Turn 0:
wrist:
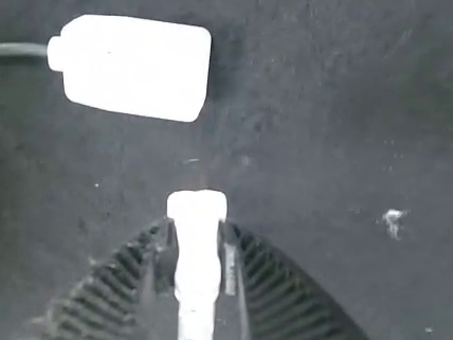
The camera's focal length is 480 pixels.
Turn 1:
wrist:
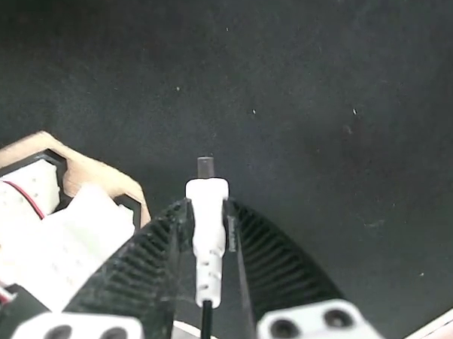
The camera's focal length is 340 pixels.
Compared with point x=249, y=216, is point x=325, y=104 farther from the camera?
yes

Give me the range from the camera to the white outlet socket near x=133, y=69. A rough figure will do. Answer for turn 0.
160 mm

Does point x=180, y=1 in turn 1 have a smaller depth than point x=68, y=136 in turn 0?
yes

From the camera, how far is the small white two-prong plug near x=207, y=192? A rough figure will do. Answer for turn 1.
137 mm

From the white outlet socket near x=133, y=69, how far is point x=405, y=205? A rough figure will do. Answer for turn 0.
126 mm

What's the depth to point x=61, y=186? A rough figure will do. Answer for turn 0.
210 mm

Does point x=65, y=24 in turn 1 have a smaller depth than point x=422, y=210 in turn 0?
yes

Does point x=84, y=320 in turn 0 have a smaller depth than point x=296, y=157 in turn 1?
yes

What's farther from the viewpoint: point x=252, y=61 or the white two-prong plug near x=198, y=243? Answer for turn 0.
point x=252, y=61

